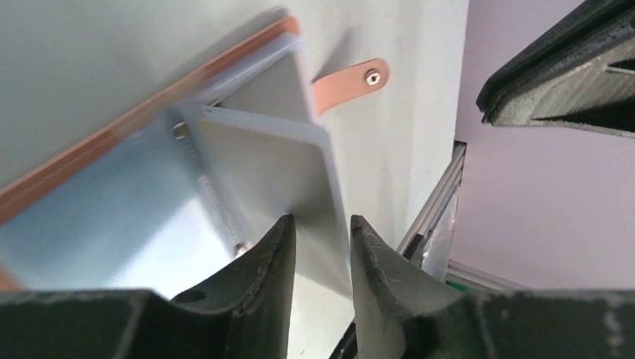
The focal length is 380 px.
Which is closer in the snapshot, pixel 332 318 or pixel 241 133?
pixel 241 133

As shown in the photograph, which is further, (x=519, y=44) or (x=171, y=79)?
(x=519, y=44)

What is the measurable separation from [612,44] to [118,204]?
0.163 m

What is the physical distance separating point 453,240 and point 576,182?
0.864 feet

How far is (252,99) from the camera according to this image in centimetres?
16.4

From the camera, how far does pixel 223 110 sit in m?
0.132

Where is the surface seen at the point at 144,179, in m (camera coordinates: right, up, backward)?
(-0.062, 0.000, -0.136)

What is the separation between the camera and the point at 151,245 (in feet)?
0.480

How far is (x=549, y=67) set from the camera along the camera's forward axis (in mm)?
113

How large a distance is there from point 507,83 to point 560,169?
53.0 centimetres

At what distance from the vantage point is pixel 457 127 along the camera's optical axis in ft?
2.003

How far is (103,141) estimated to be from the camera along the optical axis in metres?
0.120

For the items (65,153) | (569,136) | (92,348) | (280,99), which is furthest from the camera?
(569,136)

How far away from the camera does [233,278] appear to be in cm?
8.5

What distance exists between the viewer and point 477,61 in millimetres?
530

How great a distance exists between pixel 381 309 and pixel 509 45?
0.538m

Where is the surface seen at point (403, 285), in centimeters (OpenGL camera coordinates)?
(1.8, -2.2, -7.8)

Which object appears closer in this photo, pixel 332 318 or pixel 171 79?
pixel 171 79

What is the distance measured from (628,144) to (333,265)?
1.777 ft

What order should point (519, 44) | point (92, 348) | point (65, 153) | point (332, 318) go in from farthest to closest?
point (519, 44) > point (332, 318) > point (65, 153) > point (92, 348)

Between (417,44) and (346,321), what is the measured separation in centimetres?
26.3

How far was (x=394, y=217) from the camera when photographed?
40.2cm

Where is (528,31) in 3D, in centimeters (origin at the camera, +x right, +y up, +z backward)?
(27.4, 19.1, -47.5)
